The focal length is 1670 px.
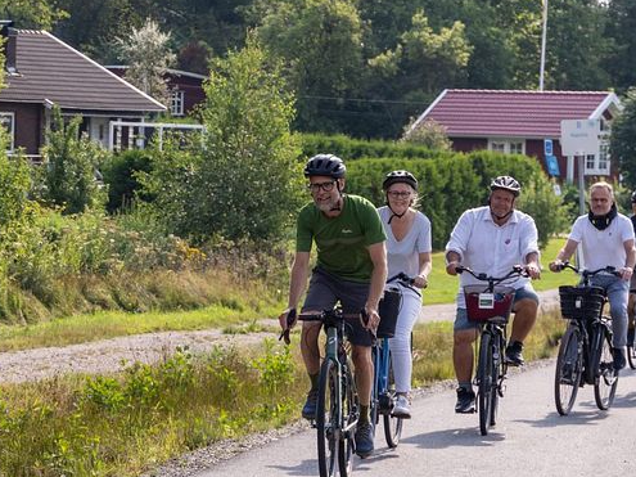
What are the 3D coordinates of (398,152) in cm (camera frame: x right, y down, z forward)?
(221, -235, 4566)

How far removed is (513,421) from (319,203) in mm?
3896

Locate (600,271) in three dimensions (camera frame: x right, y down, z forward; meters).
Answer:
(2.35, 0.28, 13.93)

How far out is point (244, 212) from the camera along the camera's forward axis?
26697 millimetres

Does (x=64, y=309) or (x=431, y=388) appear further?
(x=64, y=309)

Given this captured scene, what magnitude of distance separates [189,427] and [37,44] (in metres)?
48.5

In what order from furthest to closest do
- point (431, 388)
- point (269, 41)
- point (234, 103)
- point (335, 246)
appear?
point (269, 41) → point (234, 103) → point (431, 388) → point (335, 246)

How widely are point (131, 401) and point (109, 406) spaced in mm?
339

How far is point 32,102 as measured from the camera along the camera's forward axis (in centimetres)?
5464

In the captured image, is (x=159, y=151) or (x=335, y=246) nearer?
(x=335, y=246)

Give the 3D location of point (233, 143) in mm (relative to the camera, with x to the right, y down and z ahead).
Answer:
(-1350, -1513, 26533)

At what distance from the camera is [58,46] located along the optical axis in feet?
194

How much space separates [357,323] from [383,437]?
196 centimetres

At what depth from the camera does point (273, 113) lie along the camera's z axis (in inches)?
1059

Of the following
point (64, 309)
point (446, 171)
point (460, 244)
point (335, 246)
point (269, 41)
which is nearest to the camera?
point (335, 246)

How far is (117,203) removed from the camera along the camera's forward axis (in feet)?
135

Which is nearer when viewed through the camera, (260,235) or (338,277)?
(338,277)

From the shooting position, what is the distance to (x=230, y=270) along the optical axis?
2607 cm

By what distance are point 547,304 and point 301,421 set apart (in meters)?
15.1

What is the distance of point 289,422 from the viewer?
12478 mm

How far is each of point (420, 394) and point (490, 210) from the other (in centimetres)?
297

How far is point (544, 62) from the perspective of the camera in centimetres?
7709

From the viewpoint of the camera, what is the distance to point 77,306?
22.7 meters
